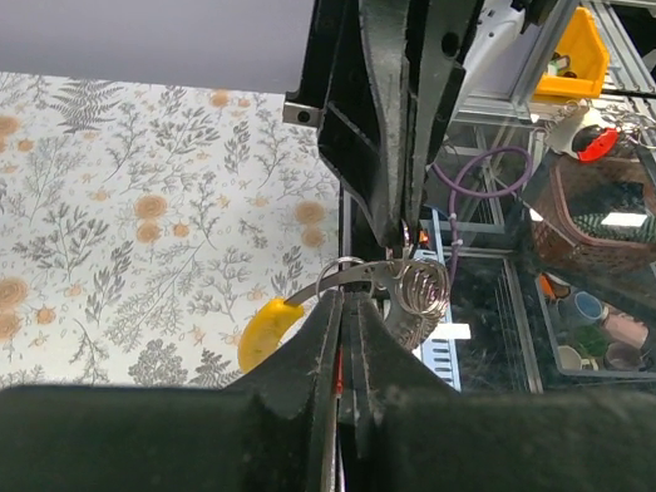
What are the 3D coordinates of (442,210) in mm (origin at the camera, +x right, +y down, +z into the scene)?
(158, -49, 669)

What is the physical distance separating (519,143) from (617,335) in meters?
0.33

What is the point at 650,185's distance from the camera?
2.399ft

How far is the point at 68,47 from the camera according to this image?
0.78 m

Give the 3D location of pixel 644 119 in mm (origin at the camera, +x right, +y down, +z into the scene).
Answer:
(554, -221, 819)

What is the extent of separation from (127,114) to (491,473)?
0.79 m

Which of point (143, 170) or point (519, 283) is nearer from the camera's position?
point (519, 283)

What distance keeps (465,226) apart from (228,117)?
0.39 meters

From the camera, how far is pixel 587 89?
2.639 ft

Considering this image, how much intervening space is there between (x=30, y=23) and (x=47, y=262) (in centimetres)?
41.2

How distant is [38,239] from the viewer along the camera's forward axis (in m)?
0.59

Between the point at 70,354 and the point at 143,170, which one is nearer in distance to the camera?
the point at 70,354

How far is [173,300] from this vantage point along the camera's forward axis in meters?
0.56

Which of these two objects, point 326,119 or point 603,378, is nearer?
point 326,119

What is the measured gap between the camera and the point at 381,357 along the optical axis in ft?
0.30

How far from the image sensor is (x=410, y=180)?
174 millimetres

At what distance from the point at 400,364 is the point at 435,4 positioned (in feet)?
0.49

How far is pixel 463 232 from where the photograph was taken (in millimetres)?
648

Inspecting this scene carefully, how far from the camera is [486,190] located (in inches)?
27.51

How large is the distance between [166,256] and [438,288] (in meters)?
0.47

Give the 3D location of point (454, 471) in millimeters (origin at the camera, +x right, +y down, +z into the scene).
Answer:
(8, 14, 30)

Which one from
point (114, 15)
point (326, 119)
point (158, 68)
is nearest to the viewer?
point (326, 119)

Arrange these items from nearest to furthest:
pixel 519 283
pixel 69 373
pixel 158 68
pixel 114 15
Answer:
pixel 69 373 < pixel 519 283 < pixel 114 15 < pixel 158 68
